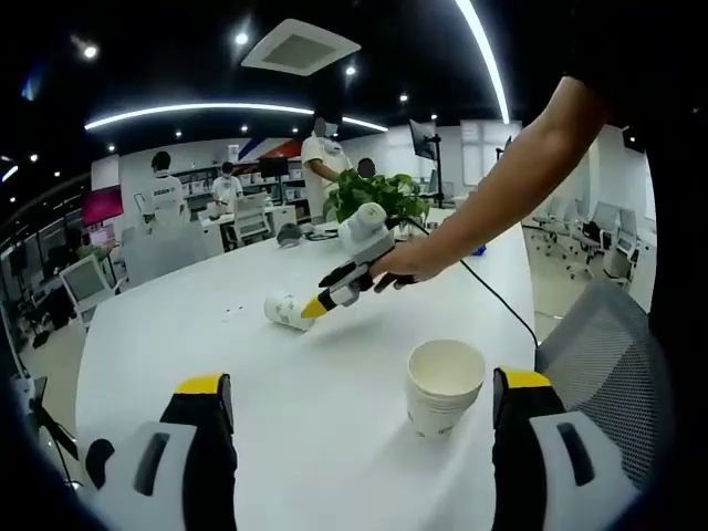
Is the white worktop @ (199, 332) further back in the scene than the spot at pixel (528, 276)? No.
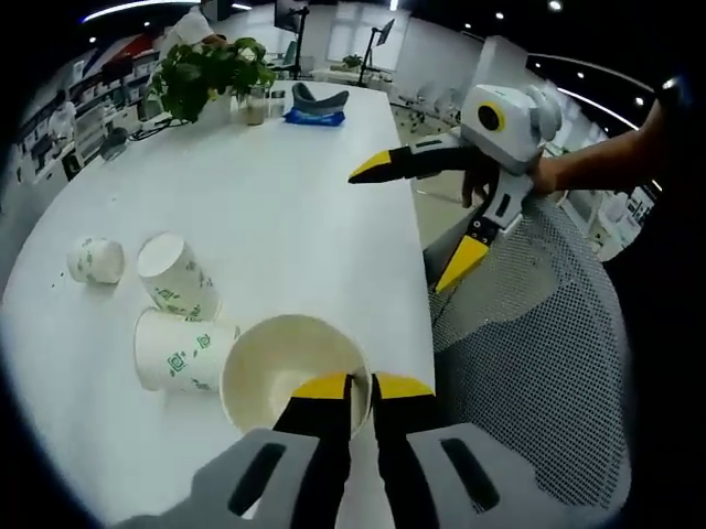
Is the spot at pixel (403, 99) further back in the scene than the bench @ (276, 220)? Yes.
